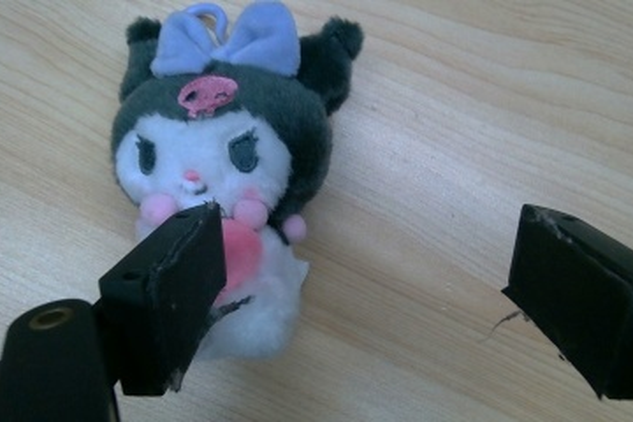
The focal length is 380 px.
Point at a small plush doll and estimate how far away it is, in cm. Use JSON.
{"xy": [231, 97], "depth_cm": 11.5}
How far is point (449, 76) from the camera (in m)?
0.180
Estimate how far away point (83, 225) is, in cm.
14.9
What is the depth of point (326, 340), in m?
0.156
